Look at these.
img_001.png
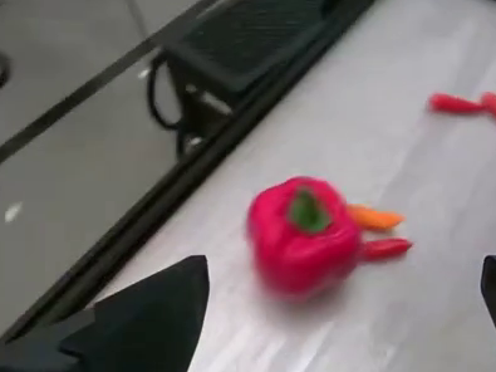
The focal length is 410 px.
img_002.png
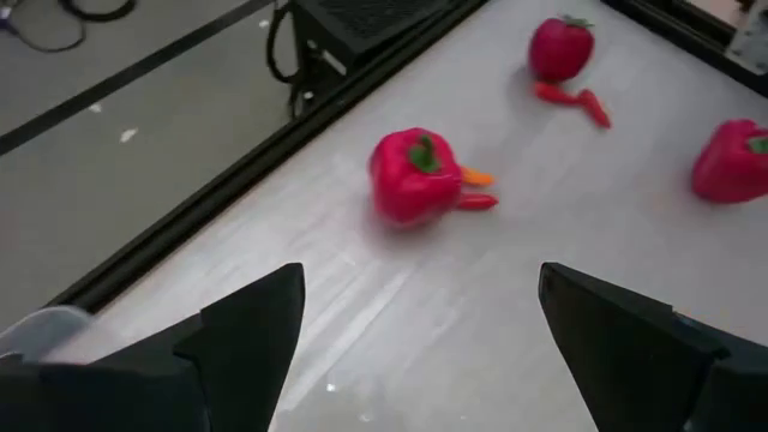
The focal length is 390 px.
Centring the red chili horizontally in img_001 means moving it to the left.
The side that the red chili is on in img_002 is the right.
